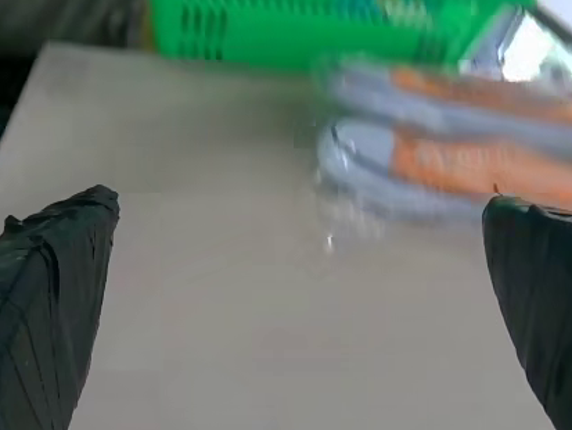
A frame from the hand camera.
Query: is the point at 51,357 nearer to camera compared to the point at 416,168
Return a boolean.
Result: true
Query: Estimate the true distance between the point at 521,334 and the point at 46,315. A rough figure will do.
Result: 7 centimetres
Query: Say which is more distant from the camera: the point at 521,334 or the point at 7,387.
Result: the point at 521,334
